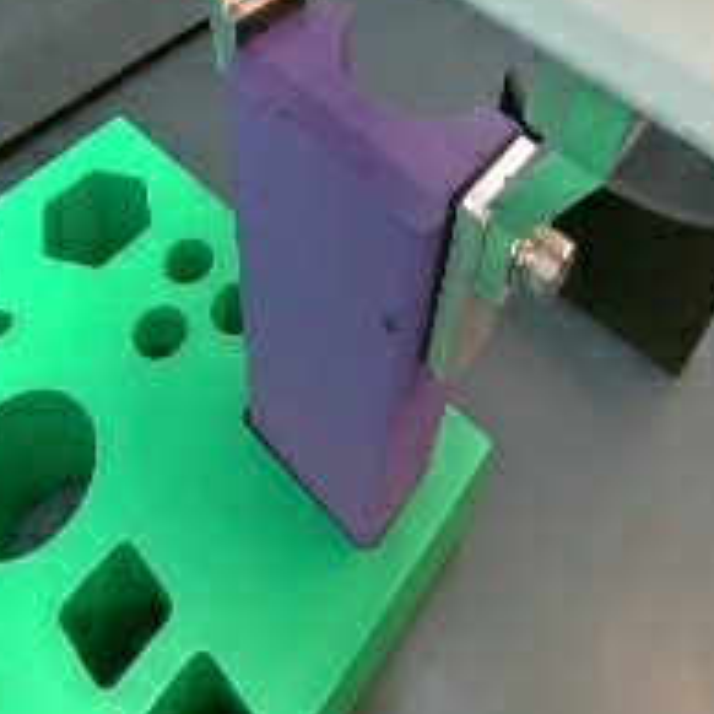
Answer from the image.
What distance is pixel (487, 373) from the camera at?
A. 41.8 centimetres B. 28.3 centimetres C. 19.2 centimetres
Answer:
B. 28.3 centimetres
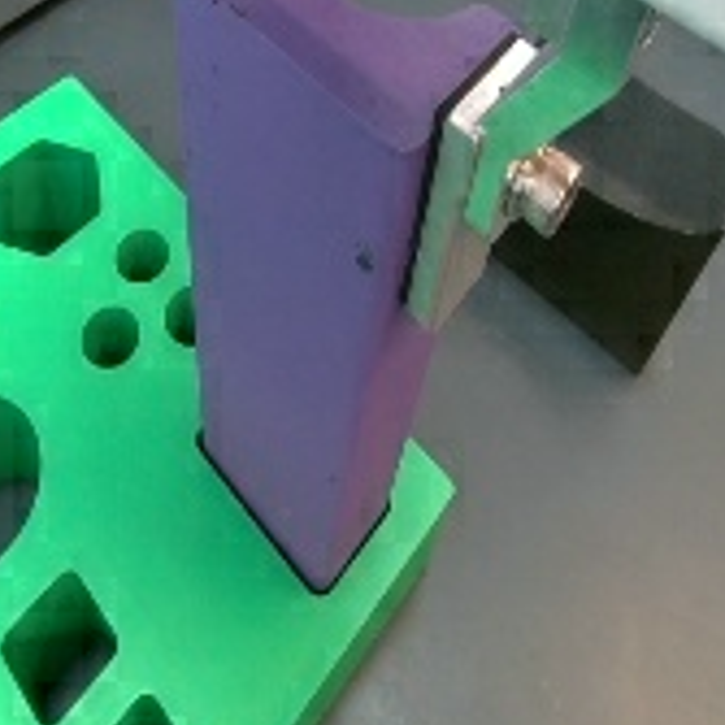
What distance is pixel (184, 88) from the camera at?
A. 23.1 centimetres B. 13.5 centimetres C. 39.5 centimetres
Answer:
B. 13.5 centimetres
